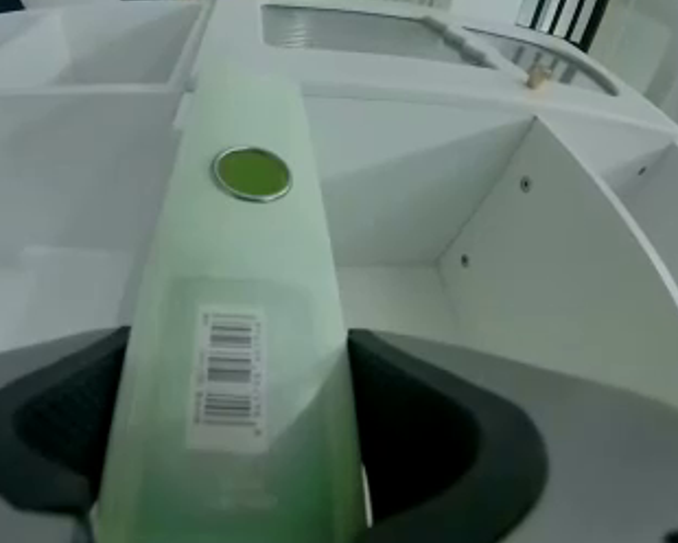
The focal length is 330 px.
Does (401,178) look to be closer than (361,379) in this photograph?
No

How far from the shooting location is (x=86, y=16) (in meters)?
0.283

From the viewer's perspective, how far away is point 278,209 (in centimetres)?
11.5

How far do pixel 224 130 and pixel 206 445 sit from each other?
112 millimetres

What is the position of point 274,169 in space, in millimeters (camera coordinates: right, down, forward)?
(-23, -38, 120)

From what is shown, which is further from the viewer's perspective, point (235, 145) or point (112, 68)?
point (112, 68)

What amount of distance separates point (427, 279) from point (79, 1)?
1.012 metres

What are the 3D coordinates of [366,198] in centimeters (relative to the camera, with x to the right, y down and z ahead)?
(2.9, -7.2, 33.4)

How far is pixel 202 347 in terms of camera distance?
9.0 cm

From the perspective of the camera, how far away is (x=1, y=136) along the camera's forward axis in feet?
0.584

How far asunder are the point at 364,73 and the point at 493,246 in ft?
0.765

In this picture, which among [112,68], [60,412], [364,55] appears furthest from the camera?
[112,68]

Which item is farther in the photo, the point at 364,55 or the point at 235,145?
the point at 364,55

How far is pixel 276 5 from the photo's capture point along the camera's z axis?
12.75 inches

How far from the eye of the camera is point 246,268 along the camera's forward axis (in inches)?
4.10

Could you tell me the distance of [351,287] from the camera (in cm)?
42.2

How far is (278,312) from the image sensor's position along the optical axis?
104mm

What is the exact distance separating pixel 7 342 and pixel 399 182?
45.1 cm

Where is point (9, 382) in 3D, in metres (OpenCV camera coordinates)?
(-0.067, 0.031, 0.052)

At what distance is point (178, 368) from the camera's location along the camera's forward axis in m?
0.085

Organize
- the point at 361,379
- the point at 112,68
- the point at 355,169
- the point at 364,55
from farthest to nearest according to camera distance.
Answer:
the point at 112,68
the point at 355,169
the point at 364,55
the point at 361,379

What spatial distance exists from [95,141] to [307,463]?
27.6cm

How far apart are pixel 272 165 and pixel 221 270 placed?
46 millimetres
